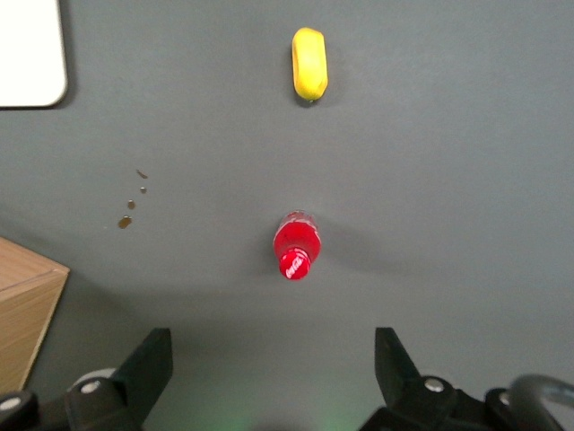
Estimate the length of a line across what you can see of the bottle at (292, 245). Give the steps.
Physical span ≈ 5.2 cm
Endpoints: (274, 251), (320, 238)
Span in the image = √((320 − 274)² + (251 − 238)²) = 48 px
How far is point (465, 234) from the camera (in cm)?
48.2
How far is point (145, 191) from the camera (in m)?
0.483
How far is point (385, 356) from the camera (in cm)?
12.7
